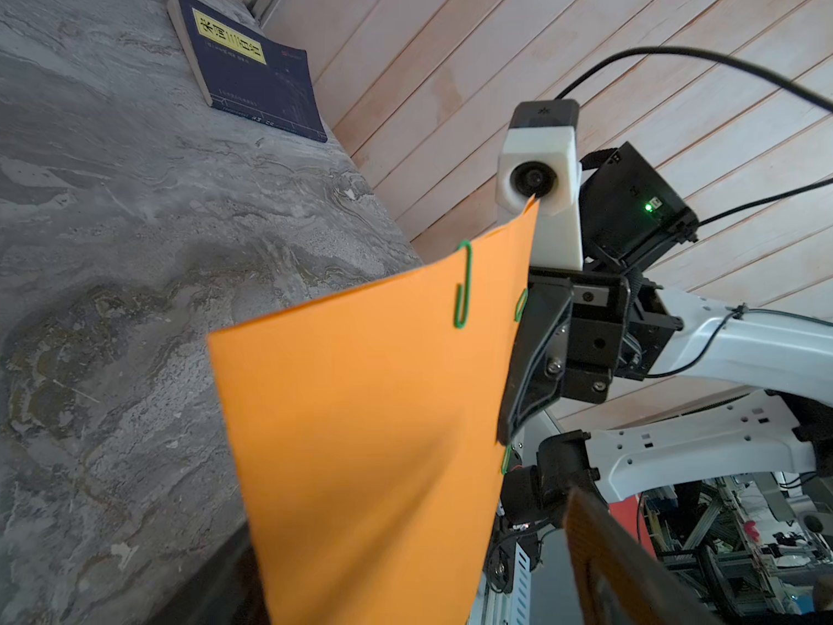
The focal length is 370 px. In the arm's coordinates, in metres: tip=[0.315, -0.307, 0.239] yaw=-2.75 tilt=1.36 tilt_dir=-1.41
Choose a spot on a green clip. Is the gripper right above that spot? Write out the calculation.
Green clip: pixel (461, 286)
Going straight down, the gripper lands at: (136, 611)
Offset right in the picture ≈ -0.022 m, after correcting for the viewing angle (in raw pixels, the point is right of the landing spot)
Offset up in the picture ≈ 0.037 m
Picture right, in the arm's axes = (cos(yaw), sin(yaw)) = (cos(-2.75), sin(-2.75)) = (-0.924, -0.382)
Picture up, in the arm's axes = (-sin(yaw), cos(yaw)) = (0.382, -0.924)
Move = offset right × picture right + offset up × picture up = -0.022 × (-0.924, -0.382) + 0.037 × (0.382, -0.924) = (0.034, -0.026) m
New position = tip + move = (0.315, -0.307) + (0.034, -0.026) = (0.349, -0.333) m
Length of the move = √(0.034² + (-0.026)²) = 0.043 m
Lined up (within 0.02 m)? 0.043 ≥ 0.02, so no
